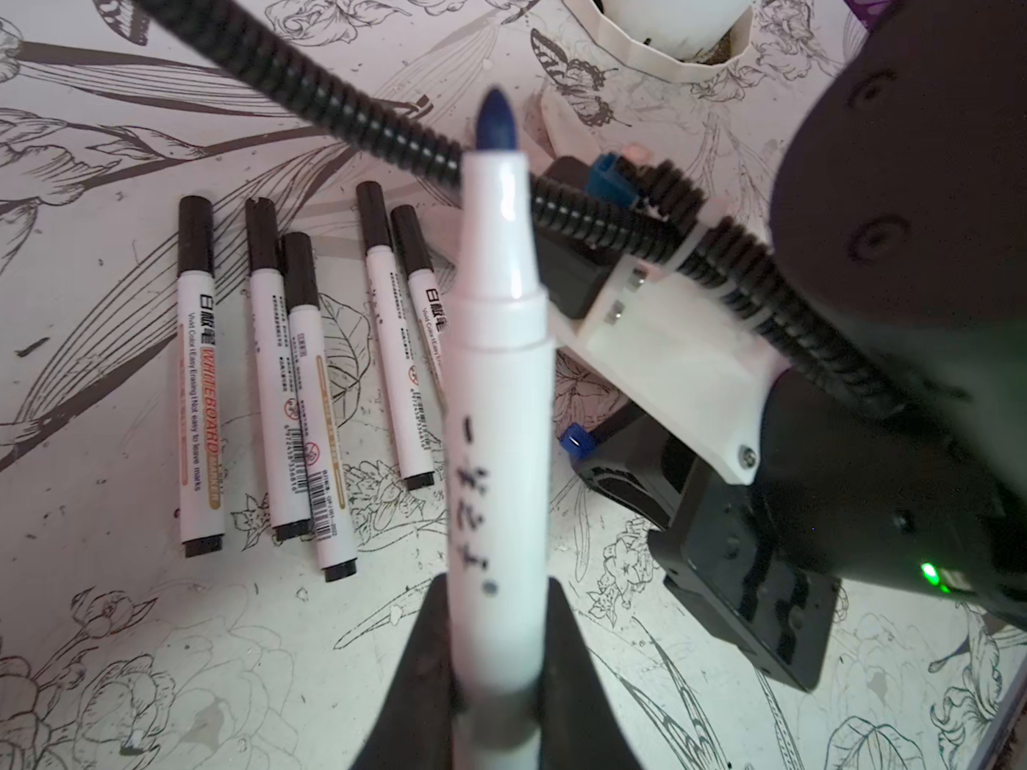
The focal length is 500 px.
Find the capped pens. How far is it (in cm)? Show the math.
Pixel: (288, 383)
Endpoints: (256, 199), (292, 537)
Apparent size = √((292 − 256)² + (537 − 199)²) = 340 px
Physical size ≈ 13.6 cm
Depth = focal length × physical size / apparent size = 500 × 13.6 / 340 = 20.0 cm
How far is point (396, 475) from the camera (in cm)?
21.6
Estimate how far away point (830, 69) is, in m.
0.427
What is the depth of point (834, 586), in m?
0.156
